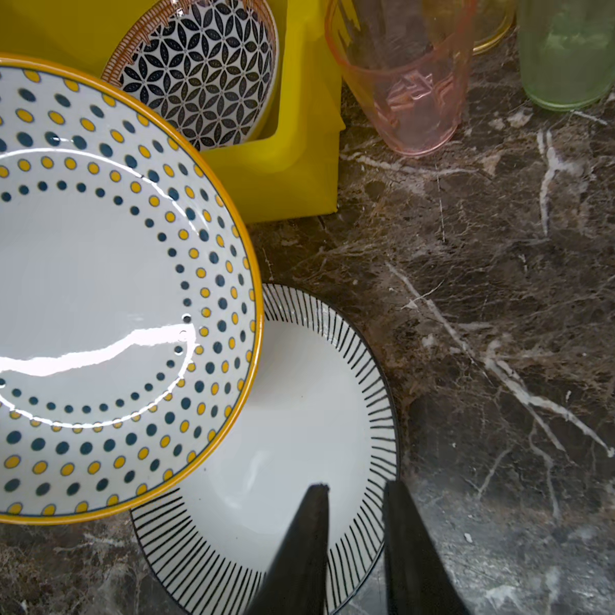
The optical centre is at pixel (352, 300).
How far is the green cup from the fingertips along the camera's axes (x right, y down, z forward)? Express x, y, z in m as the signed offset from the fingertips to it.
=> [0.116, -0.178, 0.083]
